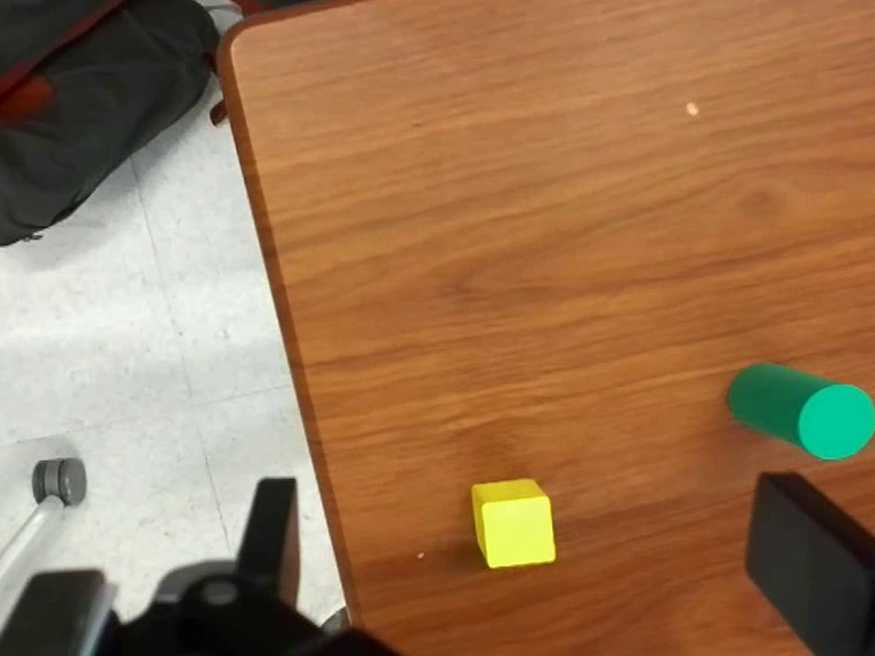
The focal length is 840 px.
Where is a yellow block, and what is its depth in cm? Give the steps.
Position in the image: (511, 503)
Edges: (508, 480), (518, 565)
Size in pixels = √((518 - 508)² + (565 - 480)²) = 86 px
Real size ≈ 3.9 cm
Distance = focal length × real size / size in pixels = 840 × 3.9 / 86 = 38.1 cm
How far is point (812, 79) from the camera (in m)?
0.362
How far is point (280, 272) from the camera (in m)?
0.373
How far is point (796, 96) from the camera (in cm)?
36.3
